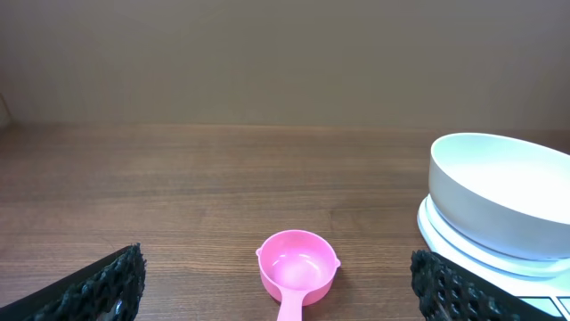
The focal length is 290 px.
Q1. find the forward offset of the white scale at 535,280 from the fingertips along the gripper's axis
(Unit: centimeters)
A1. approx. 12 centimeters

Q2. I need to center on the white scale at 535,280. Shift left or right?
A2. right

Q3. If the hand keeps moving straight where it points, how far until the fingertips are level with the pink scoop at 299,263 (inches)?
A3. approx. 6 inches

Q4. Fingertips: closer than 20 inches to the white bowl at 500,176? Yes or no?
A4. yes

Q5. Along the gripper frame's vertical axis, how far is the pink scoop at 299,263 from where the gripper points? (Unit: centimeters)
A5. down 16 centimeters

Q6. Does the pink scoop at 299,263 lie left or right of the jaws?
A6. right

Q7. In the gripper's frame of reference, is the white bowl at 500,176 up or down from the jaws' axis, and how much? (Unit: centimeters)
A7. down 10 centimeters

